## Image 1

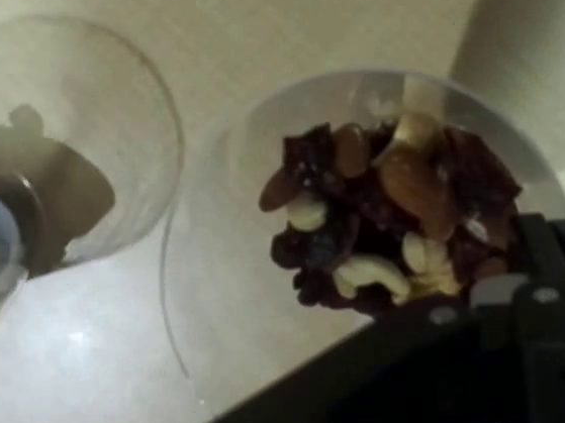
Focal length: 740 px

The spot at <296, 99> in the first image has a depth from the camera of 10.7 inches.
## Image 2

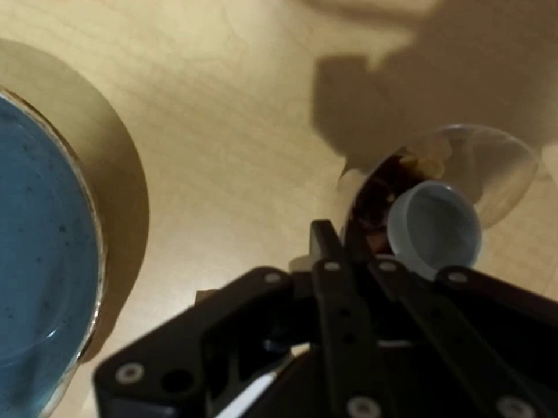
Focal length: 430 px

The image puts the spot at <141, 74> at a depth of 8.9 inches.
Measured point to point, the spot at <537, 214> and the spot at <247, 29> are 6.9 inches apart.
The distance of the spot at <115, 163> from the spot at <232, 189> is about 2.6 inches.
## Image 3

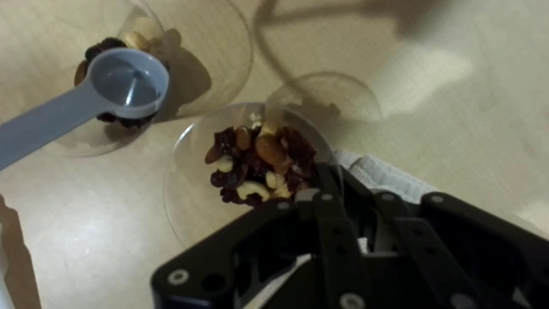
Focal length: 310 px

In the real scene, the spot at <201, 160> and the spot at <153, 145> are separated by 1.4 inches, point to point.
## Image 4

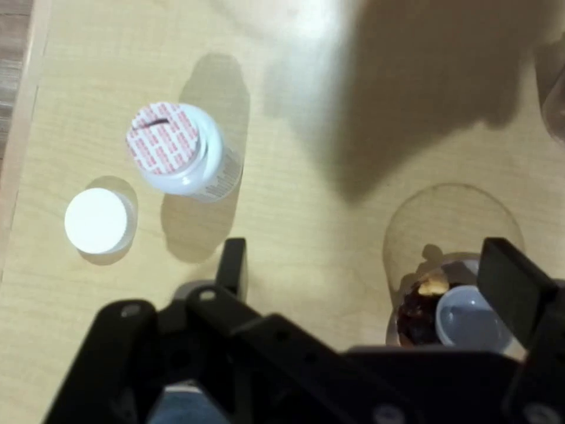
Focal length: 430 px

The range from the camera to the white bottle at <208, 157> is 9.1 inches.
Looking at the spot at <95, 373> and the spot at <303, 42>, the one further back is the spot at <303, 42>.
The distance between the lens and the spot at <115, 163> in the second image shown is 9.2 inches.
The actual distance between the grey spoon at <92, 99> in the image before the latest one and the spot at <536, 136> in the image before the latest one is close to 12.1 inches.
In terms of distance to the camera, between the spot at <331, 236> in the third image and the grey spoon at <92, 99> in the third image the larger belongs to the grey spoon at <92, 99> in the third image.
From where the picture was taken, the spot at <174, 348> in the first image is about 12.0 inches away.
